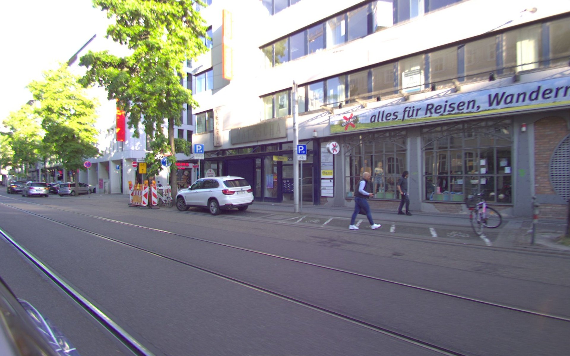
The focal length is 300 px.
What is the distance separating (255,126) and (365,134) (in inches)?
277

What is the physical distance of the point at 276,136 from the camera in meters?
17.5

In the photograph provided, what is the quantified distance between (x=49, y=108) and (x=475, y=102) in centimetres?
3612

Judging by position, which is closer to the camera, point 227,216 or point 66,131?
point 227,216

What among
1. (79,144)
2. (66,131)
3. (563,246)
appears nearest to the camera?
(563,246)

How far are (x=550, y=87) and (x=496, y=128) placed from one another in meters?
1.92

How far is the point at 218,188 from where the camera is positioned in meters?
13.5

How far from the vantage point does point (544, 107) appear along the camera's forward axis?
9.76m

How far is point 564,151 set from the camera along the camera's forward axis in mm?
10025

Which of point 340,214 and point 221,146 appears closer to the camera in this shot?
point 340,214

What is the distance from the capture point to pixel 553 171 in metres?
10.1

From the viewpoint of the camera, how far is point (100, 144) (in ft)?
123

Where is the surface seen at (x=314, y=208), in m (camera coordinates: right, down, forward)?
(1.69, 1.56, 14.96)

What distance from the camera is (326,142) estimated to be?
15984mm

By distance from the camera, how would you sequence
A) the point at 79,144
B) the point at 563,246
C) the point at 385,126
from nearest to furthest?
1. the point at 563,246
2. the point at 385,126
3. the point at 79,144

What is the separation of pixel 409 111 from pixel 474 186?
14.5 feet

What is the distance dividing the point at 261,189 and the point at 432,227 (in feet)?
37.8

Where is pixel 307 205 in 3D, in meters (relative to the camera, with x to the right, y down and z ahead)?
(1.51, 1.56, 16.51)

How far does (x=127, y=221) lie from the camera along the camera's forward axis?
36.9 ft

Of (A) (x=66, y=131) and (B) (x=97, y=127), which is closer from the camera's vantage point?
(A) (x=66, y=131)

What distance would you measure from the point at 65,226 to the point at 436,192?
46.6 feet

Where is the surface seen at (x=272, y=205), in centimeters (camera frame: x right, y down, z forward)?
(-44, 161, 1715)

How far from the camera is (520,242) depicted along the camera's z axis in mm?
6762
